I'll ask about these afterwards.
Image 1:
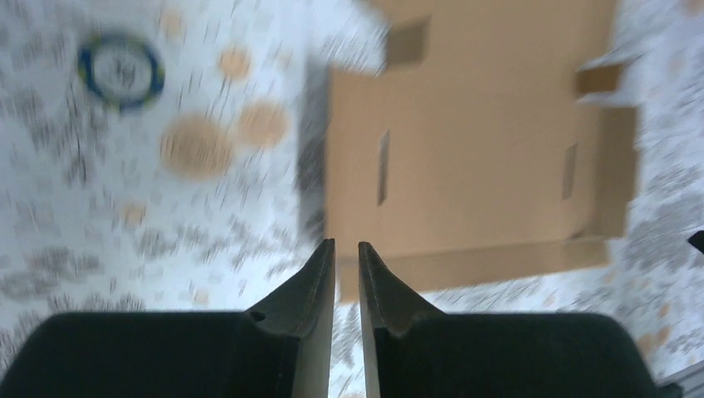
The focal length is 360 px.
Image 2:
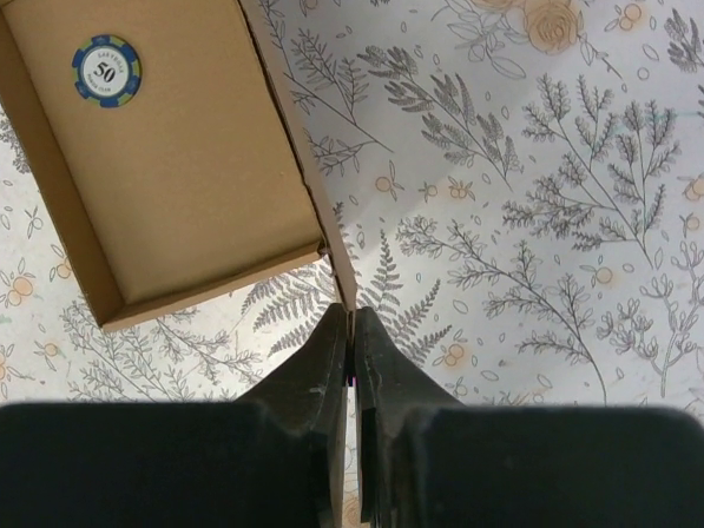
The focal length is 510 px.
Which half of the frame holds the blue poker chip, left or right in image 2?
left
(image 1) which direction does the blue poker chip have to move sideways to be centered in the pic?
right
